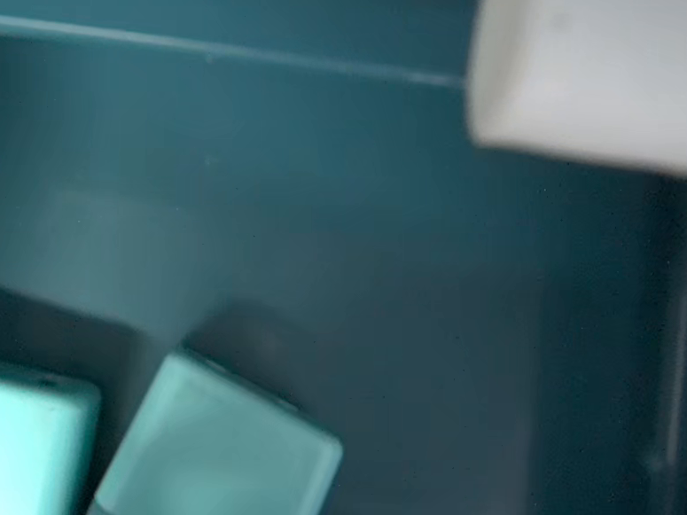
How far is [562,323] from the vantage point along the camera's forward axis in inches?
6.78

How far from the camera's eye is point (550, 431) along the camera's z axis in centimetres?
16.8

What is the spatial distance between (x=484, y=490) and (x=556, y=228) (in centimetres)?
6.4

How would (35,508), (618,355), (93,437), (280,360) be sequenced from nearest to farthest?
(35,508) < (93,437) < (280,360) < (618,355)

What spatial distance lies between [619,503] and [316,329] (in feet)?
0.27

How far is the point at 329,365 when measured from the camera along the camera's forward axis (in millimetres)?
154

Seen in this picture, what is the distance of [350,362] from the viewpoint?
0.16m

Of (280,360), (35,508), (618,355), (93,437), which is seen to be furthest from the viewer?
(618,355)

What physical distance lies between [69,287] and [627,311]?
14.0cm

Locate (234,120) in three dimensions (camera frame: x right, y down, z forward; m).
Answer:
(-0.029, -0.033, 0.153)

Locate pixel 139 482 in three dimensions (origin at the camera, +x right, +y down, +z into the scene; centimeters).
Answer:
(-4.0, 4.2, 11.2)

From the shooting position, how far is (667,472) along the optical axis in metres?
0.18

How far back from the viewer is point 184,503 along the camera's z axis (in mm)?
114

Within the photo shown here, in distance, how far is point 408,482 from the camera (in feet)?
0.52

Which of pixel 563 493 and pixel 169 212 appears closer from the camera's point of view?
pixel 169 212

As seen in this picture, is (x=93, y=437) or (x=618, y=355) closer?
(x=93, y=437)

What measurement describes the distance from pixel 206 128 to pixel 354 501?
0.307 feet

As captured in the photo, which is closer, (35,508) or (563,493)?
(35,508)

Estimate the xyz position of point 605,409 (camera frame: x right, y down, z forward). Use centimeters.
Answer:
(6.0, 3.5, 17.3)

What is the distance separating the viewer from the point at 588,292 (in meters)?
0.17

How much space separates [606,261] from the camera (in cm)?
17.7

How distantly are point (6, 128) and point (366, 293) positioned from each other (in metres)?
0.10
